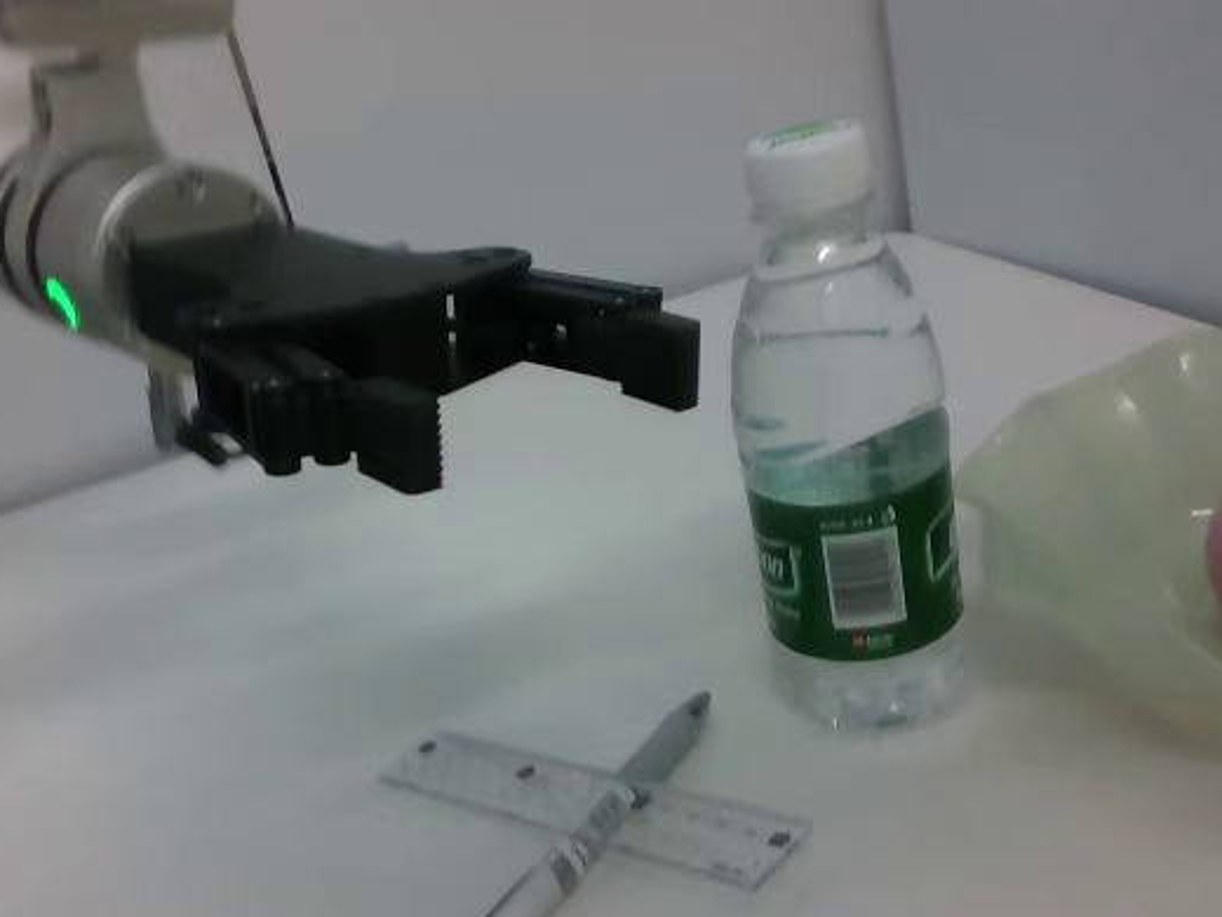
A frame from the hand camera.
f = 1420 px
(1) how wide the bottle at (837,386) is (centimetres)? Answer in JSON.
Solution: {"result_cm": 5.8}
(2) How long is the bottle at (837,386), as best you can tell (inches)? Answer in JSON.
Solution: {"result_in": 7.0}
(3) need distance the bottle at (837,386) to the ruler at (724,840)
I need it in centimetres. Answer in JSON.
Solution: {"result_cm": 13.2}
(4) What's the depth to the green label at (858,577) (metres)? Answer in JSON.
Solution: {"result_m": 0.407}
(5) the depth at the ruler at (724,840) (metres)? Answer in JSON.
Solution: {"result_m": 0.407}
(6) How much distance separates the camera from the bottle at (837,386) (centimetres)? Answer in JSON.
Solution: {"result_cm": 38.9}
